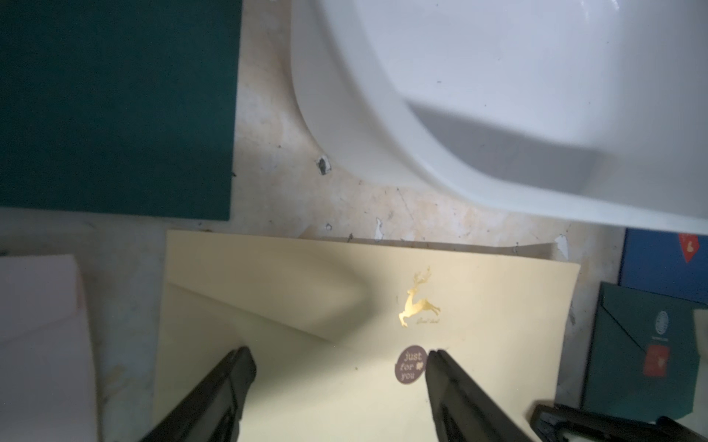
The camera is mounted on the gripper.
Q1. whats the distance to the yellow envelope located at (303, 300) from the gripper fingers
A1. About 2.7 cm.

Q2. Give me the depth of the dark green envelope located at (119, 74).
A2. About 7.6 cm.

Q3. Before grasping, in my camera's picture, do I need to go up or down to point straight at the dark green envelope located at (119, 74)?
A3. Up.

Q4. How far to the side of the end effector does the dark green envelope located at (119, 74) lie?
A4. Left by 6.9 cm.

